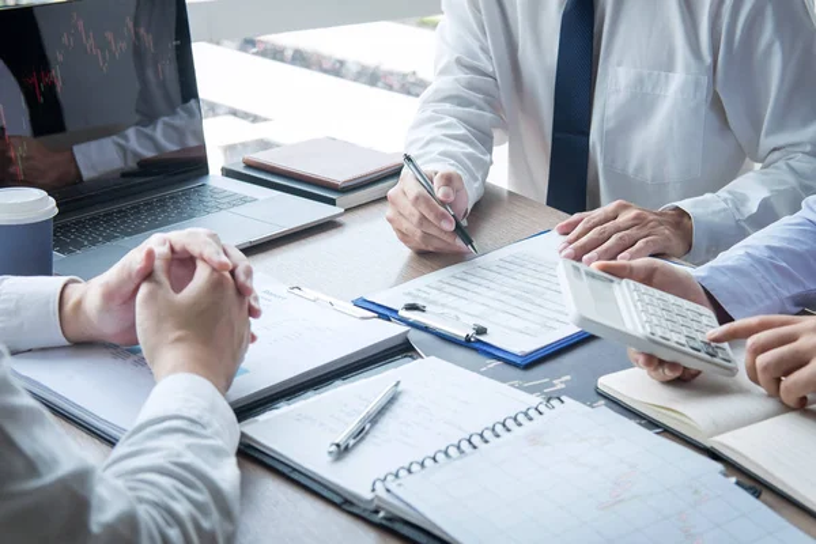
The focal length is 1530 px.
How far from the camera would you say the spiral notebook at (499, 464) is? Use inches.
~39.8 in.
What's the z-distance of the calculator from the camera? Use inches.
~43.7 in.
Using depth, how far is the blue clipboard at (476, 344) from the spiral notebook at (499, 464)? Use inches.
~7.7 in.
